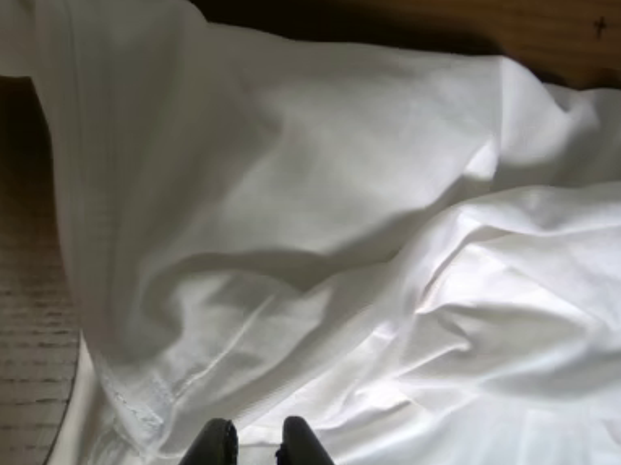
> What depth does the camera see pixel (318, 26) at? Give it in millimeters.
Its depth is about 156mm.
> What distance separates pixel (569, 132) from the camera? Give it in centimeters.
Close to 17.2cm.
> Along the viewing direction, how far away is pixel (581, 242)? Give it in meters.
About 0.165m.
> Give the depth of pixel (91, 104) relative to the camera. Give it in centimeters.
I'd say 10.9cm.
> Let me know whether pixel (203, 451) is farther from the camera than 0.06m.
yes
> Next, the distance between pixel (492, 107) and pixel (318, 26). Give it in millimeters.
Roughly 54mm in a straight line.
